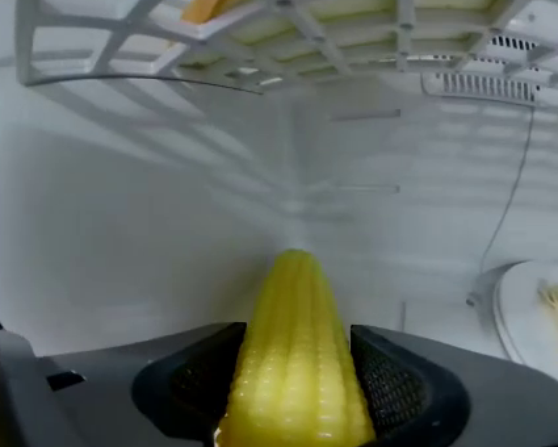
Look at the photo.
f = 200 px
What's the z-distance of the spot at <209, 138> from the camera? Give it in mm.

112 millimetres.

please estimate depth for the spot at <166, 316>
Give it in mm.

93 millimetres.

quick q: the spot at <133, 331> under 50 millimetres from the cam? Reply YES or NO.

NO.

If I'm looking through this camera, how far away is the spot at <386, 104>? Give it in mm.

116 millimetres.

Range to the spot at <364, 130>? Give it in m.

0.127 metres.

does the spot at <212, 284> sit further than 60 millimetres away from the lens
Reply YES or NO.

YES.

